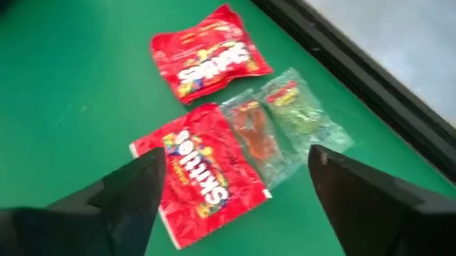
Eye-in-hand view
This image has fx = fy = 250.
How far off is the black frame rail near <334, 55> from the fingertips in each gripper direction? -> For the jaws to reach the black frame rail near <334, 55>, they need to travel 81 millimetres to the right, 36 millimetres up and 94 millimetres forward.
